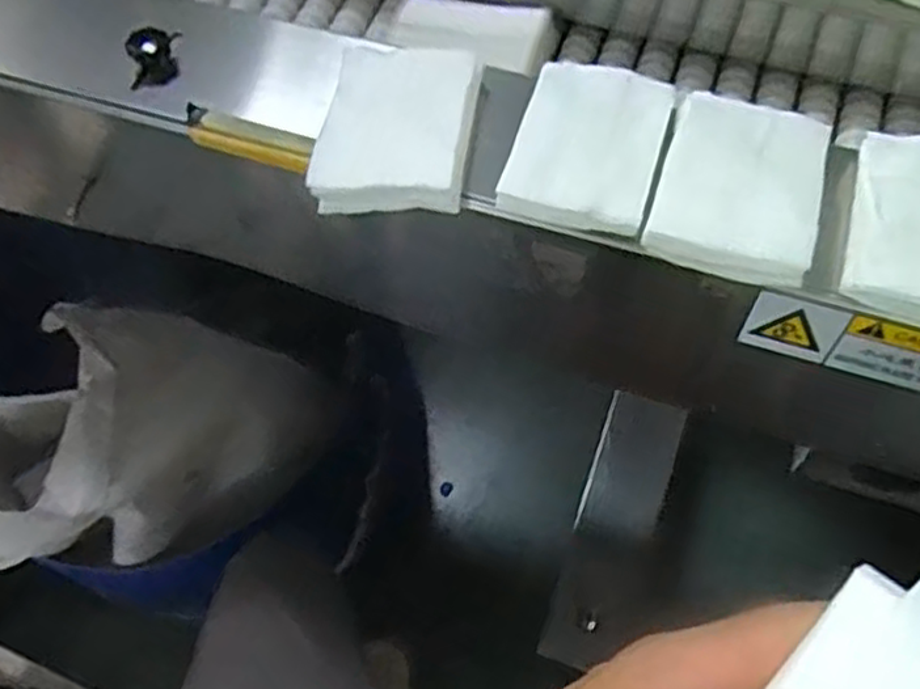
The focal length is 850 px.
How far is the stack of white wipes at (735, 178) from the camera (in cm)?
41.3
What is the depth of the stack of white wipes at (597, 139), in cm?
42.5
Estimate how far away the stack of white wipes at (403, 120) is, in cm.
43.9
